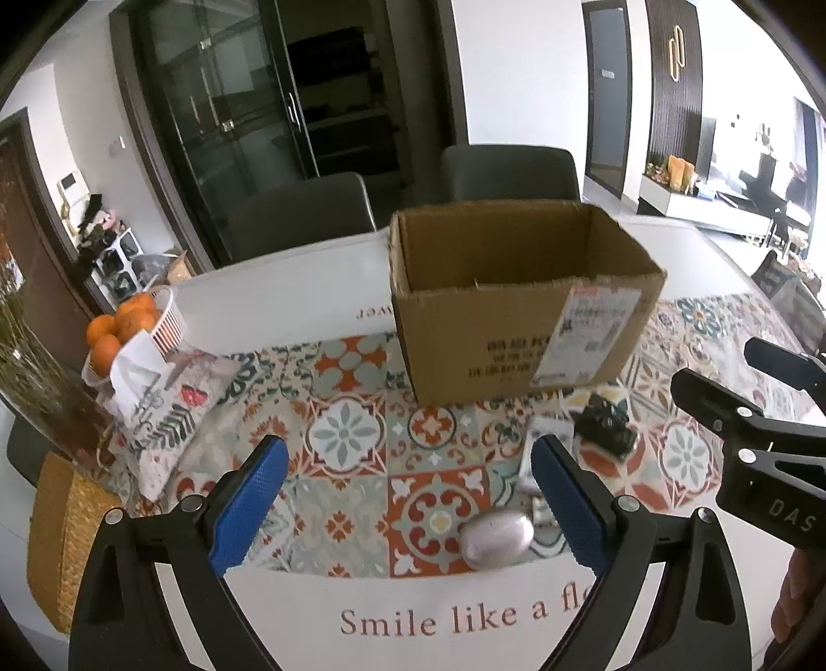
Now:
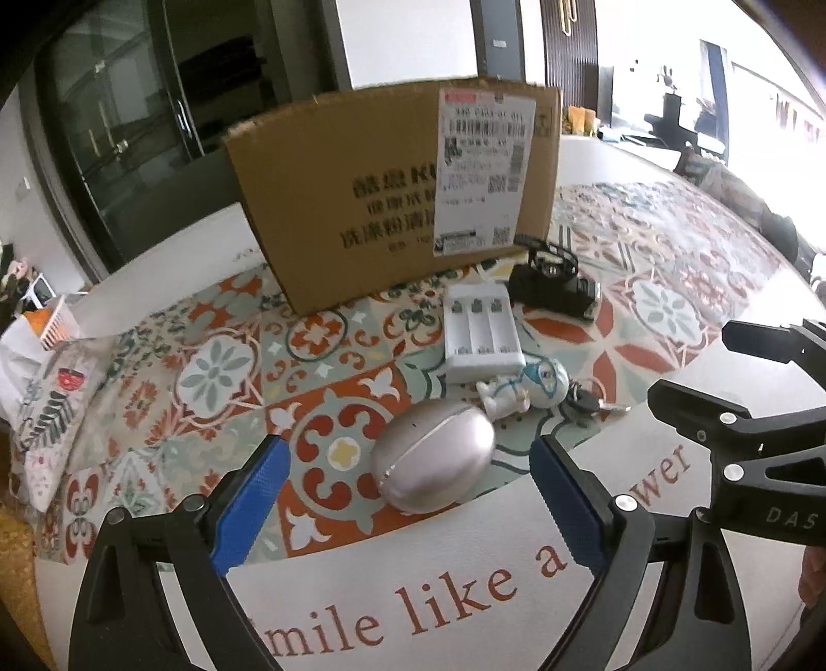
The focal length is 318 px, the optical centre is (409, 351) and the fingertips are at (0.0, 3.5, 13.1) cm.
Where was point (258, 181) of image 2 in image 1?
[417, 327]
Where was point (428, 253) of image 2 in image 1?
[526, 384]
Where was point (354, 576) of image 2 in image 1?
[429, 595]
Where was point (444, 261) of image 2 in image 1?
[536, 388]
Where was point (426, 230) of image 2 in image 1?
[530, 372]
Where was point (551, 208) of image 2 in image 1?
[628, 358]
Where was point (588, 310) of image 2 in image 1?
[624, 454]
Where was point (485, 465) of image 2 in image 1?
[524, 548]
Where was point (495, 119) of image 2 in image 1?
[605, 306]
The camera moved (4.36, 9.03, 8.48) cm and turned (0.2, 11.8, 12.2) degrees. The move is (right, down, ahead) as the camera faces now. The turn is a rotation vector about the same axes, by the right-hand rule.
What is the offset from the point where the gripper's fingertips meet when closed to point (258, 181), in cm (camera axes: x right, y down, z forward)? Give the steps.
Match in image 1: (417, 327)
Lens distortion: too large to triangulate
Estimated depth: about 15.3 cm
Right of the camera: about -8.9 cm
Down from the camera: about -10.0 cm
Offset = (right, down, depth) - fingertips = (-8.9, -10.0, 15.3) - (0.0, 3.5, 13.1) = (-8.9, -13.5, 2.2) cm
Between the fingers? no
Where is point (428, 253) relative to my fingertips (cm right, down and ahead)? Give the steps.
Match in image 1: (526, 384)
Lens distortion: small
Corrected for the turn = (526, 384) rotated by (-0.2, -11.8, -12.2) degrees = (461, 366)
Parallax in y = 366 - 253 = 113 px
Pixels from centre = 366 - 351 = 15 px
Depth = (focal length * move down - pixels from centre * move ahead) / parallax = (318 * 9.03 - 15 * 8.48) / 113 = (2871.54 - 127.2) / 113 = 2744.34 / 113 = 24.3 cm
Right of the camera: about 1.5 cm
Down from the camera: about -7.7 cm
Offset = (right, down, depth) - fingertips = (1.5, -7.7, 24.3) - (0.0, 3.5, 13.1) = (1.5, -11.2, 11.2) cm
Between the fingers? no
